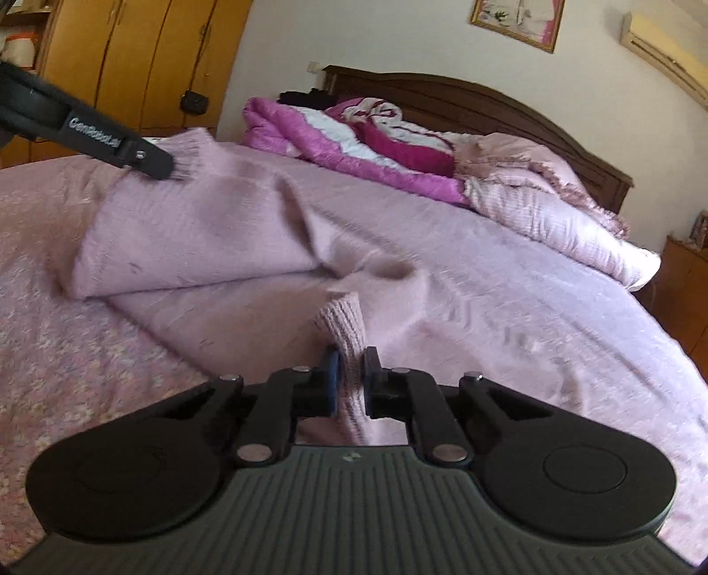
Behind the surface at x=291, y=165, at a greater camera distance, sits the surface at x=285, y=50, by 3 ft.
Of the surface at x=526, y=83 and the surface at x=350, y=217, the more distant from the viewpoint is the surface at x=526, y=83.
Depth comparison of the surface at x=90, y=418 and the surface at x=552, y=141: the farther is the surface at x=552, y=141.
